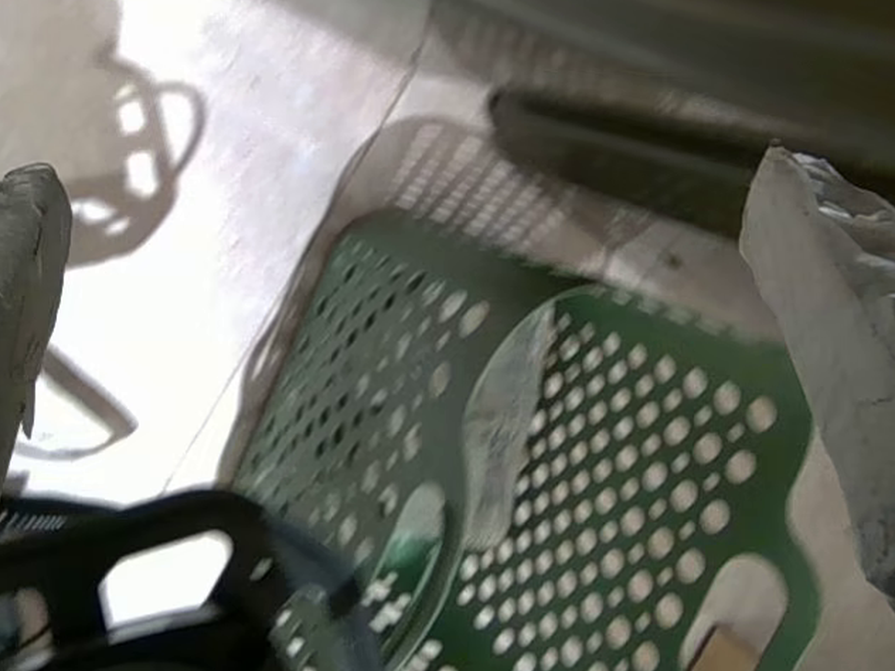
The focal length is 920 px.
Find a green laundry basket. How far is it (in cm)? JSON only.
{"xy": [541, 617], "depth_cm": 74.3}
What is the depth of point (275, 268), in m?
0.79
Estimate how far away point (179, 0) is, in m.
0.71
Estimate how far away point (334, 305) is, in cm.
73.1
